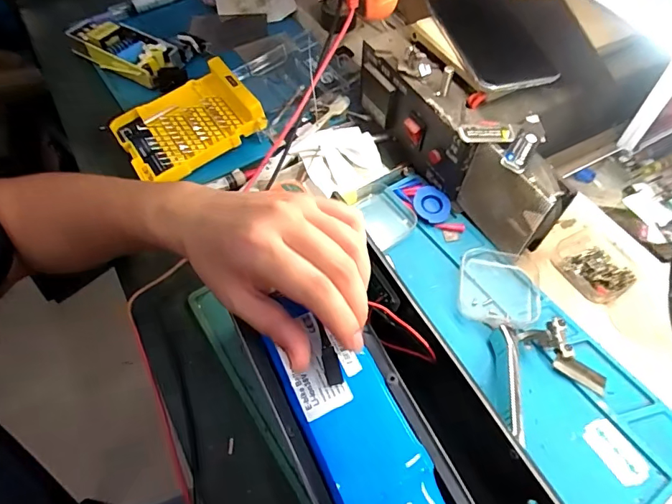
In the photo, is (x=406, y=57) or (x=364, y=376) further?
(x=406, y=57)

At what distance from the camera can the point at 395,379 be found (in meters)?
0.290

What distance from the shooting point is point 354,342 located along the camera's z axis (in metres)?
0.261

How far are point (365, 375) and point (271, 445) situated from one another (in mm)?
89

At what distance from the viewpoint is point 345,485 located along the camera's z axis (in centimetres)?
25.0

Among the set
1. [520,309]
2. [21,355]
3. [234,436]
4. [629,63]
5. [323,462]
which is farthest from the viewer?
[21,355]

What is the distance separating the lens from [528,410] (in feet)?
1.082

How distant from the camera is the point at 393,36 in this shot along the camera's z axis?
443 millimetres

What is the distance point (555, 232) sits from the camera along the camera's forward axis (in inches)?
16.90

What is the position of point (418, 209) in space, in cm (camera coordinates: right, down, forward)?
(7.6, -3.9, 41.9)

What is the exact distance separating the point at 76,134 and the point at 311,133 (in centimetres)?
26.0

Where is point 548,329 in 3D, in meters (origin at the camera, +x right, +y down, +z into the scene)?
(0.169, 0.062, 0.364)

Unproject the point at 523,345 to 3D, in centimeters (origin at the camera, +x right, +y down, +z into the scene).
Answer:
(14.3, 7.2, 35.1)

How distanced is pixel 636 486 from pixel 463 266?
0.624ft

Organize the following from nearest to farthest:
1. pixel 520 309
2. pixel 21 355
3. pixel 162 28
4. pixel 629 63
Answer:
pixel 520 309 < pixel 629 63 < pixel 162 28 < pixel 21 355

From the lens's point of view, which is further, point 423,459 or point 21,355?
point 21,355

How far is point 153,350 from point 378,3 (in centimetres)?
32.5

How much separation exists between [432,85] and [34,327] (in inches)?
46.42

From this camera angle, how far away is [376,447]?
26.2 centimetres

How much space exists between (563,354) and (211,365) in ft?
0.880

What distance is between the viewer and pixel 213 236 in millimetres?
274

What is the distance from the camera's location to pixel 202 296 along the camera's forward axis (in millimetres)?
375

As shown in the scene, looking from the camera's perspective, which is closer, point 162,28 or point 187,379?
point 187,379
